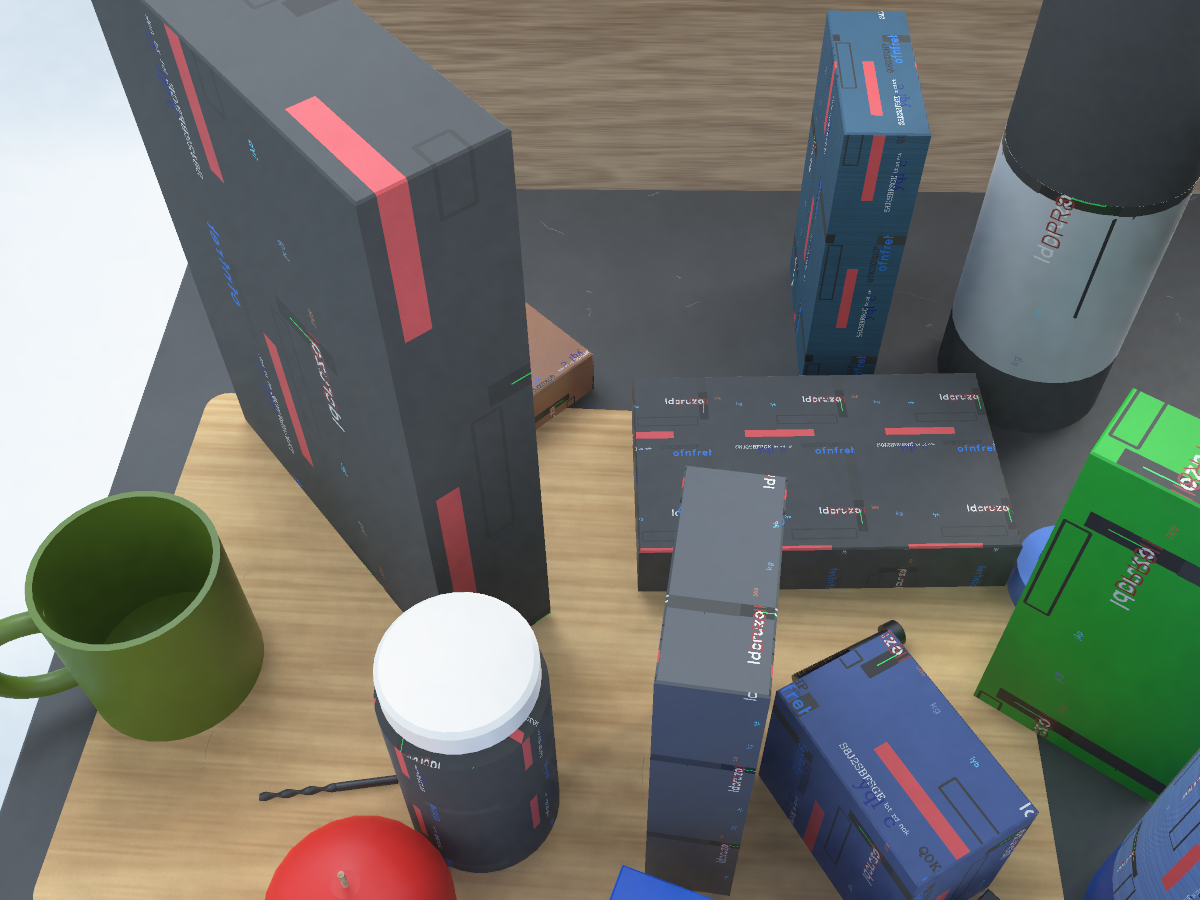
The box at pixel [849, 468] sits 59.7 centimeters from the camera.
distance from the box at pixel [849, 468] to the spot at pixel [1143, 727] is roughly 17.5 centimeters
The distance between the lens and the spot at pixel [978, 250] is 60.9 centimeters.
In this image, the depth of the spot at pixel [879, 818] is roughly 44.2 centimeters.
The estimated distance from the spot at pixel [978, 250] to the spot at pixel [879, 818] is 29.9 centimeters.
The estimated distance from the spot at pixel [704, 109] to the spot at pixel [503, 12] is 17.0 centimeters.
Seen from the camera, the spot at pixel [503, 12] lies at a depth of 87.9 centimeters.
